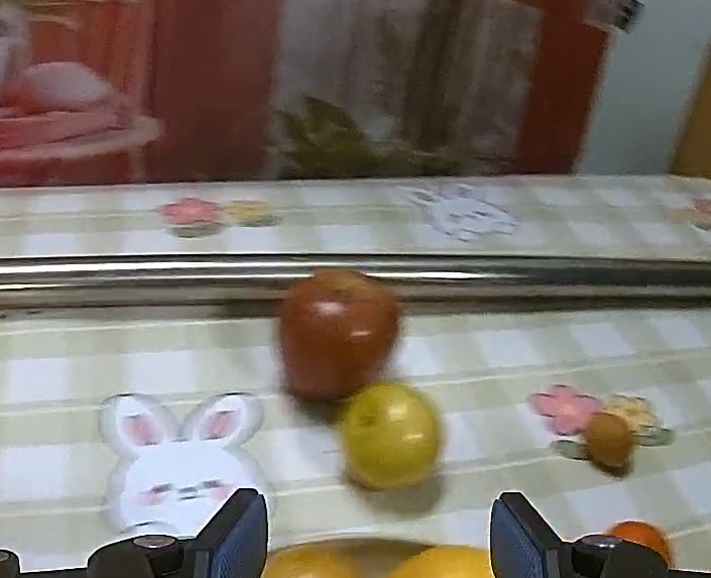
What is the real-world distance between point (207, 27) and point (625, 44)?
68.0 cm

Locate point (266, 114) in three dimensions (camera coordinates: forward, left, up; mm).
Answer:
(745, 90, 176)

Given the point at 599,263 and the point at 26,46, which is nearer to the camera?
the point at 599,263

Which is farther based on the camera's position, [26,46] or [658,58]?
[658,58]

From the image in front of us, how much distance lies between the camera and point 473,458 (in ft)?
1.19

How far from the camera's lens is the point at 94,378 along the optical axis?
1.202 ft

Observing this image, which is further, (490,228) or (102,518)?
(490,228)

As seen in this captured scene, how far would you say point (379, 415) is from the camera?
1.063ft

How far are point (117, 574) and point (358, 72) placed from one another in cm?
70.8

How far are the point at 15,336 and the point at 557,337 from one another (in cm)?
31.8

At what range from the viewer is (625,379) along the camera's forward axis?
427 millimetres

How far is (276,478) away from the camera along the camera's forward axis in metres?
0.33

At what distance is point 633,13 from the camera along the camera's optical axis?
1024mm

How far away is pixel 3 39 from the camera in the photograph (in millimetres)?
600

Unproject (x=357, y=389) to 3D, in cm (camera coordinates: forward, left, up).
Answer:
(36.2, -0.1, -4.8)

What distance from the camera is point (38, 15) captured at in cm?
60.0

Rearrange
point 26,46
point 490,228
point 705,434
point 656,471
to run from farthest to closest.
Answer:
point 26,46 → point 490,228 → point 705,434 → point 656,471

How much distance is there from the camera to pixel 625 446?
35.8 centimetres

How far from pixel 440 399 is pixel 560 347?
3.87 inches

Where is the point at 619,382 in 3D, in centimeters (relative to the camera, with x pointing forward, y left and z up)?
(42.4, -15.6, -5.4)

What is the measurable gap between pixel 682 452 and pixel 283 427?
21.7 cm

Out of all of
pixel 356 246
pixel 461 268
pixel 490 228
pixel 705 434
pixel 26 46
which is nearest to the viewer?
pixel 705 434

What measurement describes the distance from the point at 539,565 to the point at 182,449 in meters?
0.26
